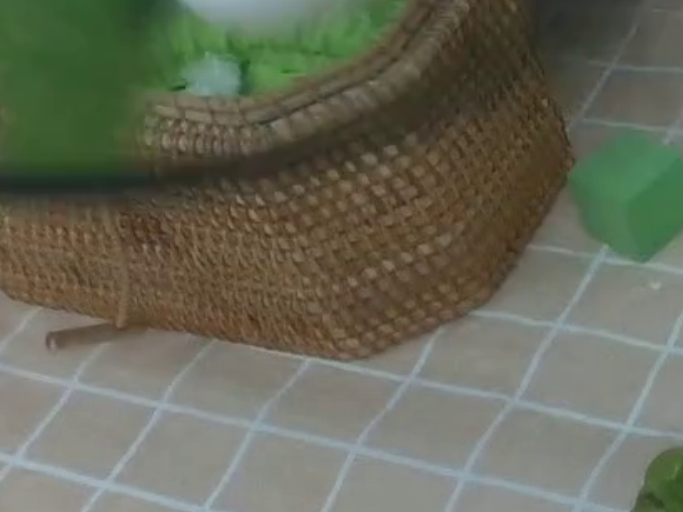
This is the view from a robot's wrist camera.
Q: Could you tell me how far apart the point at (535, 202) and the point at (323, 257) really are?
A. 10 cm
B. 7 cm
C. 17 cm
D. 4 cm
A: A. 10 cm
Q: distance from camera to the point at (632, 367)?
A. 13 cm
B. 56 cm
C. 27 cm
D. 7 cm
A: B. 56 cm
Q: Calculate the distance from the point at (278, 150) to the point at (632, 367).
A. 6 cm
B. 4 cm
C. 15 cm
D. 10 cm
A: C. 15 cm
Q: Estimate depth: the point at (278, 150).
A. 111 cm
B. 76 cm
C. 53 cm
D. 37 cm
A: C. 53 cm
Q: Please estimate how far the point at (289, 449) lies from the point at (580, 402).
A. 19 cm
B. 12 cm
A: B. 12 cm
